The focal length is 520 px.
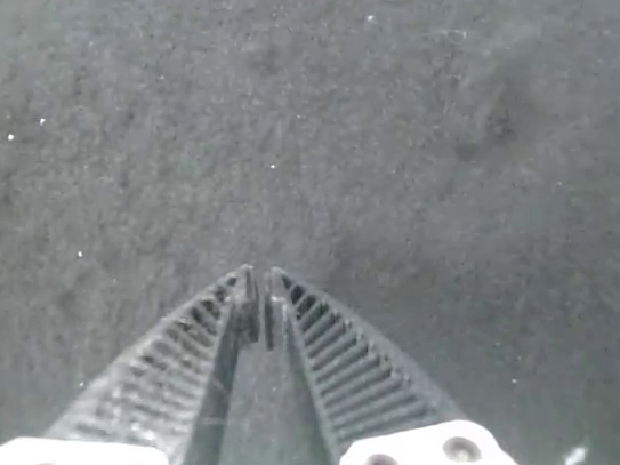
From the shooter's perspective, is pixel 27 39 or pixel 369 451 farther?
pixel 27 39

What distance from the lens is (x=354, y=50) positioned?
0.536ft

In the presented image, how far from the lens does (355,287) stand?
0.503 ft

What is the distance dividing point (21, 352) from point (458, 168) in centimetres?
14.2

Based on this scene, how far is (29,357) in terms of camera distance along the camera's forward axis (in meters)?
0.154

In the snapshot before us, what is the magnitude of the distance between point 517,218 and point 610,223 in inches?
1.04

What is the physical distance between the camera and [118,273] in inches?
6.17

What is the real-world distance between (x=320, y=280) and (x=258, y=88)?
64 mm

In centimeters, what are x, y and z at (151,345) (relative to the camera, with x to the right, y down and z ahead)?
(-3.0, 2.1, 9.9)

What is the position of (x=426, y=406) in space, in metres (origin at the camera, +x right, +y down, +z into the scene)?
(0.019, 0.029, 0.088)

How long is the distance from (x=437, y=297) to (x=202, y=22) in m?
0.114

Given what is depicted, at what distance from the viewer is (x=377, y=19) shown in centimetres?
16.4

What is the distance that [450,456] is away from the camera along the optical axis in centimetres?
7.8

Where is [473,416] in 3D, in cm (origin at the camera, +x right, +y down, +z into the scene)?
(4.6, 5.1, 14.8)

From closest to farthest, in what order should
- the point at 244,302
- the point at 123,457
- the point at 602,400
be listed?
the point at 123,457, the point at 244,302, the point at 602,400

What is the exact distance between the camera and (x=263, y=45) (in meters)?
0.165

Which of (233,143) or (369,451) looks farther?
(233,143)

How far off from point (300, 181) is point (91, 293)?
71mm

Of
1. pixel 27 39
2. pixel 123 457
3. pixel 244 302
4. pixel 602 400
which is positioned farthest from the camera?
pixel 27 39

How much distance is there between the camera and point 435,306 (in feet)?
0.498

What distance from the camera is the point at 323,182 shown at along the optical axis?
0.158 m

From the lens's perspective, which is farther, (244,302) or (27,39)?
(27,39)

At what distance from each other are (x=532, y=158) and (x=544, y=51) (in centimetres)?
3.4
